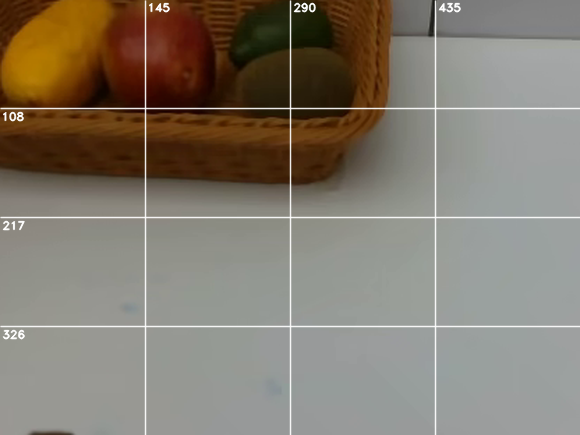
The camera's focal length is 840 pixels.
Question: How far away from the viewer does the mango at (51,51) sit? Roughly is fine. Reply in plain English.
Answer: It's 57 centimeters away.

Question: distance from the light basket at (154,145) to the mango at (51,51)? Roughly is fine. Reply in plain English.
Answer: Around 10 centimeters.

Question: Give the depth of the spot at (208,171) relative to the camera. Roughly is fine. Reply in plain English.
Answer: I'd say 55 centimeters.

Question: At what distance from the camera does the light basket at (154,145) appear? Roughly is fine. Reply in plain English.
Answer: The camera is 52 centimeters from the light basket at (154,145).

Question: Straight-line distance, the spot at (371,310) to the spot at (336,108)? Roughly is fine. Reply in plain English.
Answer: I get 14 centimeters.

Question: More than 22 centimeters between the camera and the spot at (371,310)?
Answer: Yep

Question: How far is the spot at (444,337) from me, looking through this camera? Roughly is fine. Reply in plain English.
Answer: It's about 46 centimeters away.

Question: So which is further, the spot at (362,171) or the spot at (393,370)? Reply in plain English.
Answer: The spot at (362,171).

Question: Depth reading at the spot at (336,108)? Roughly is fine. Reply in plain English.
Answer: The spot at (336,108) sits about 54 centimeters away.

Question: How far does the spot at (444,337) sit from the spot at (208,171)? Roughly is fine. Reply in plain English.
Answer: About 19 centimeters apart.

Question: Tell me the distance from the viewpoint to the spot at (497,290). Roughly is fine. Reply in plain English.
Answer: It's roughly 48 centimeters from the lens.

